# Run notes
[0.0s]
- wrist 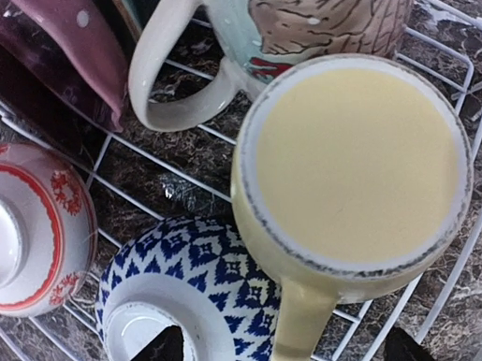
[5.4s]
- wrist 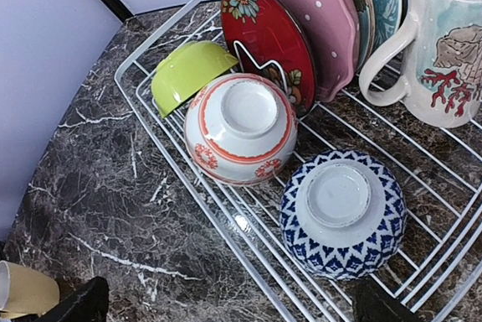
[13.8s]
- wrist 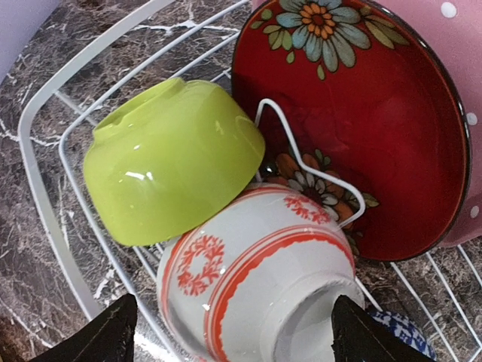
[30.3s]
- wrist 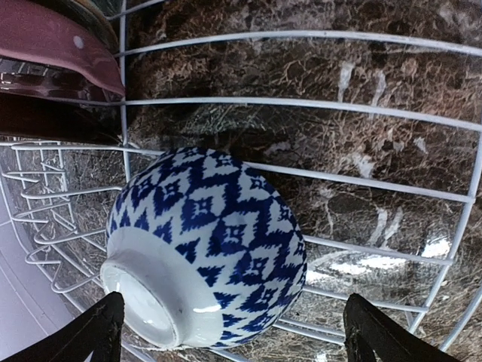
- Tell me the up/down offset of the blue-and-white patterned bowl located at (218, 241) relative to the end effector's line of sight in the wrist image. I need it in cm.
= up: 3
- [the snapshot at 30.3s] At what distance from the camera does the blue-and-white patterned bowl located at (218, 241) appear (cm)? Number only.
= 9
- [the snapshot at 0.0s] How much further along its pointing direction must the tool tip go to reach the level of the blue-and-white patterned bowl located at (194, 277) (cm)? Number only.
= 4
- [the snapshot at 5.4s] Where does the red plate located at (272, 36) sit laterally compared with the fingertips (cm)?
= right: 4
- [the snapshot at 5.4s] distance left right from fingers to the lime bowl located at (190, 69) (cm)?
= left: 4
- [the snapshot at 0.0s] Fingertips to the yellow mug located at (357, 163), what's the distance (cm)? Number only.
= 6
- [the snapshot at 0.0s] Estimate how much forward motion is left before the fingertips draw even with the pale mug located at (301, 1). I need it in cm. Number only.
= 2
